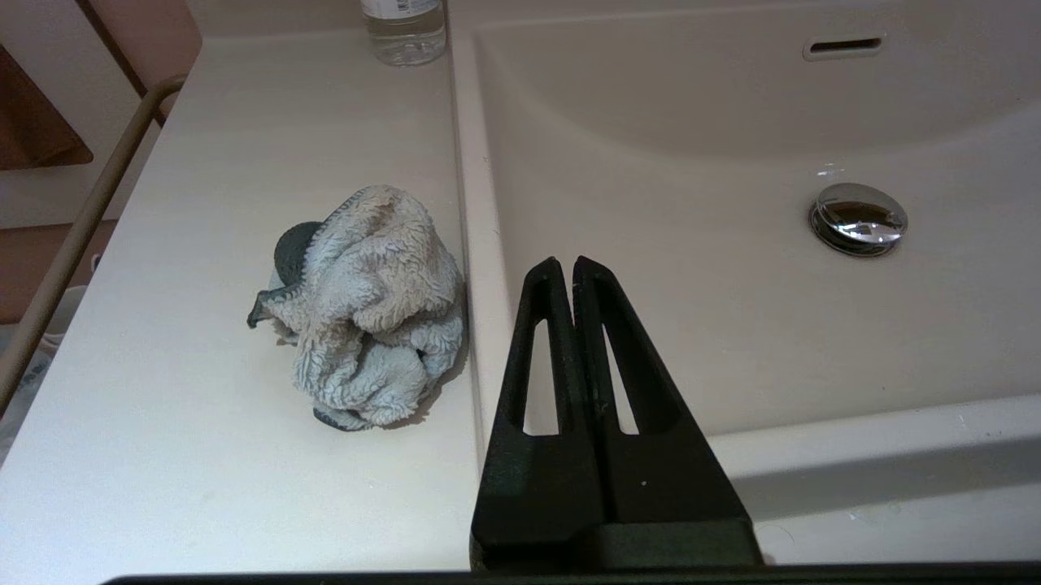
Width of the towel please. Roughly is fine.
around 8 centimetres
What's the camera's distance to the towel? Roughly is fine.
around 21 centimetres
